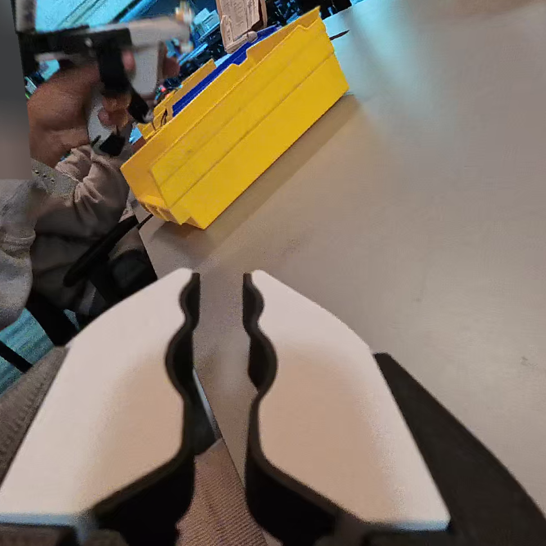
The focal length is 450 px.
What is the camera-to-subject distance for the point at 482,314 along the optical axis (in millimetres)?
224

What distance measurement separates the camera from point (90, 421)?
7.4cm

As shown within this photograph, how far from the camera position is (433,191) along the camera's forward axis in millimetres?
329

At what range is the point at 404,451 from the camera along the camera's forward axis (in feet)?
0.249

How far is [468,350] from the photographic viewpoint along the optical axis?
8.37 inches

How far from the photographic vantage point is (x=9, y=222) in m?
0.438
